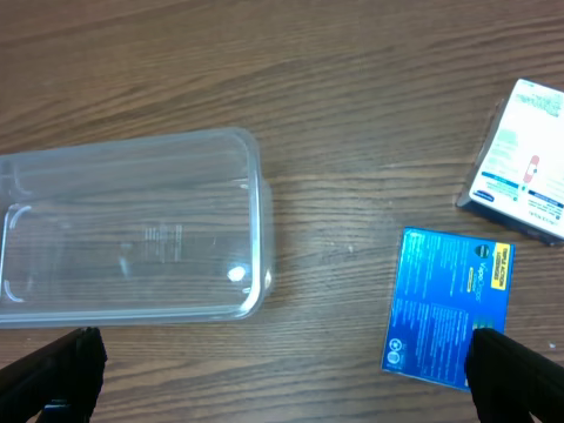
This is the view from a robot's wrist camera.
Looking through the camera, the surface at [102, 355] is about 9.6 centimetres away.
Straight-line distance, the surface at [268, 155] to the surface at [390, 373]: 22.0 centimetres.
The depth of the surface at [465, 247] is 29.2 centimetres.
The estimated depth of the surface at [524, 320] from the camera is 30.0 centimetres.
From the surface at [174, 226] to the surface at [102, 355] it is 28.4 centimetres.
